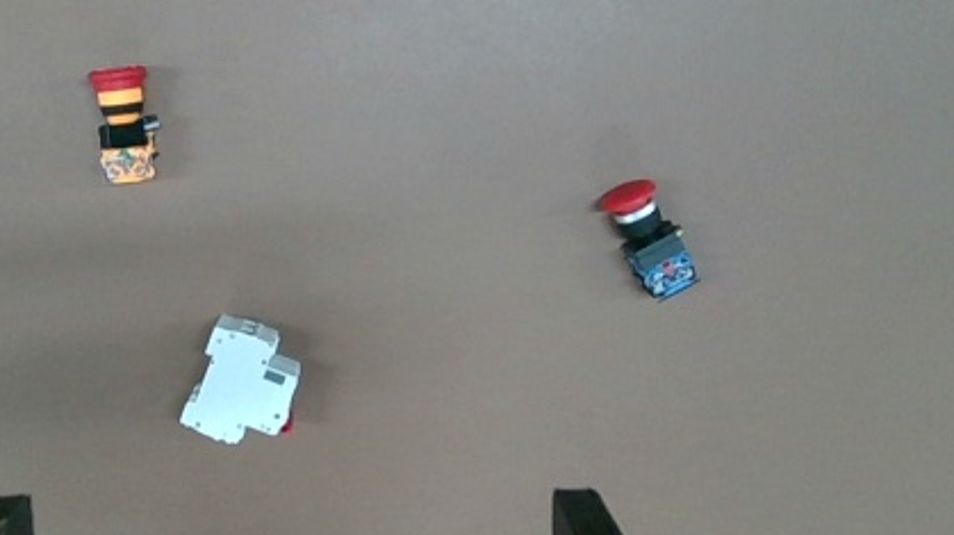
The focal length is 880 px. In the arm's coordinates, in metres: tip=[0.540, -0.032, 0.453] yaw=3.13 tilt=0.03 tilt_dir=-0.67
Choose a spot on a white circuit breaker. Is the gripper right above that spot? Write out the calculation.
White circuit breaker: pixel (247, 388)
Where the gripper would land: (345, 209)
Gap right in the picture ≈ -0.067 m
Gap up in the picture ≈ -0.118 m
Picture right, in the arm's axes = (cos(yaw), sin(yaw)) = (cos(3.13), sin(3.13)) = (-1.000, 0.012)
Picture up, in the arm's axes = (-sin(yaw), cos(yaw)) = (-0.012, -1.000)
Move = gap right × picture right + gap up × picture up = -0.067 × (-1.000, 0.012) + (-0.118) × (-0.012, -1.000) = (0.068, 0.117) m
New position = tip + move = (0.540, -0.032) + (0.068, 0.117) = (0.608, 0.085) m
Length of the move = √(0.068² + 0.117²) = 0.135 m
Lined up (within 0.02 m)? 0.135 ≥ 0.02, so no
